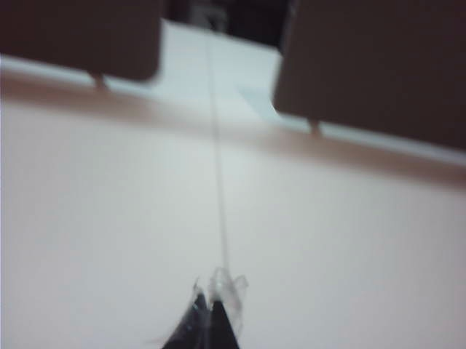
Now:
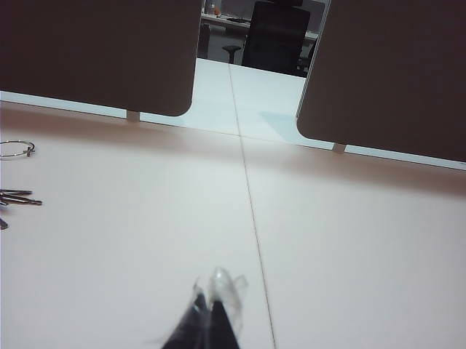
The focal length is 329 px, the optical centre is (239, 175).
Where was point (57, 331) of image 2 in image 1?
out of view
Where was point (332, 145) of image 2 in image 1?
[309, 128]
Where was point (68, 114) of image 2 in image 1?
[33, 81]
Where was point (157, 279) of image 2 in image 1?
[111, 252]
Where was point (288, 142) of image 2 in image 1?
[264, 119]
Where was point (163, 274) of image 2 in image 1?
[118, 247]
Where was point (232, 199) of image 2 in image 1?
[200, 175]
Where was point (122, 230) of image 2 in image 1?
[79, 201]
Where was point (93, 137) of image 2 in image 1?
[58, 106]
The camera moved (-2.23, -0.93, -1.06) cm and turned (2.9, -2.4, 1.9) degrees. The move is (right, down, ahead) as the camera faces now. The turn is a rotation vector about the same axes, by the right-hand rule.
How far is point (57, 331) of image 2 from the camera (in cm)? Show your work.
In image 1: out of view, so can't triangulate
Estimated depth ≈ 23.9 cm
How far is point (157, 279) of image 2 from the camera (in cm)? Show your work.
In image 1: (111, 252)
Lens distortion: small
Without the rotation = (111, 252) rotated by (-2.9, 2.4, -1.9) degrees = (128, 272)
Parallax in x = 128 − 157 = -29 px
Pixels from centre = 128 − 239 = -111 px
Depth = (focal length × move right − pixels from centre × move ahead) / parallax = (329 × (-2.23) − (-111) × (-1.06)) / (-29) = (-733.67 − 117.66) / (-29) = -851.33 / (-29) = 29.4 cm
